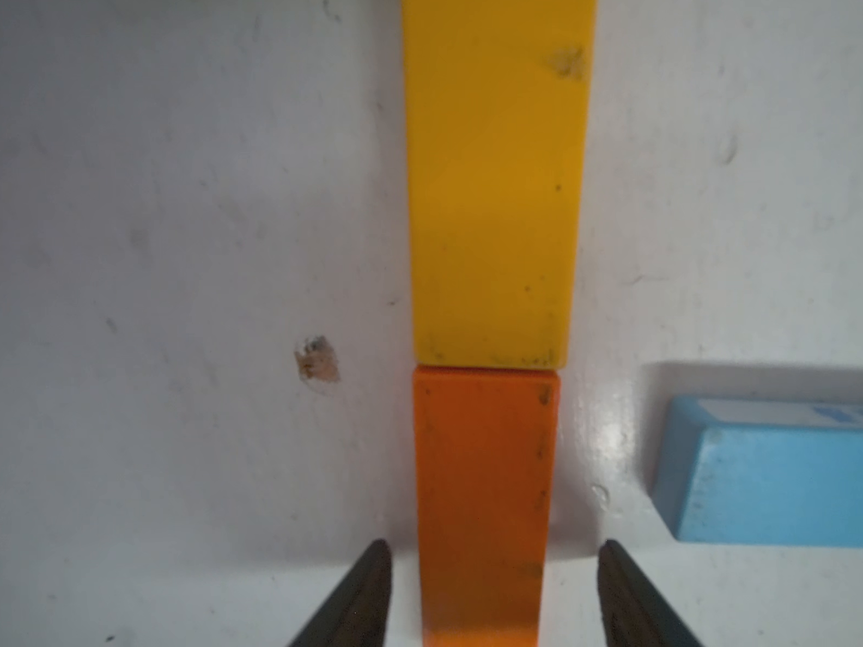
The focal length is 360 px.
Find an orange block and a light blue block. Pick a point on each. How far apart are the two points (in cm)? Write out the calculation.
Orange block: at (484, 475), depth ≈ 7.4 cm
Light blue block: at (819, 479), depth ≈ 7.7 cm
Difference across the image ≈ 7.1 cm
Depth difference = 7.7 − 7.4 = 0.3 cm
Straight-line distance = √(difference across the image² + depth difference²) = √(7.1² + 0.3²) = 7.1 cm
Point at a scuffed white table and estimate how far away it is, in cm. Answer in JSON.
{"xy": [151, 220], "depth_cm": 7.4}
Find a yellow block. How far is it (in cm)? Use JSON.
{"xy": [493, 179], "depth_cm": 6.0}
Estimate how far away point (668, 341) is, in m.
0.08
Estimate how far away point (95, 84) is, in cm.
6.8
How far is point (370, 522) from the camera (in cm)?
9.5
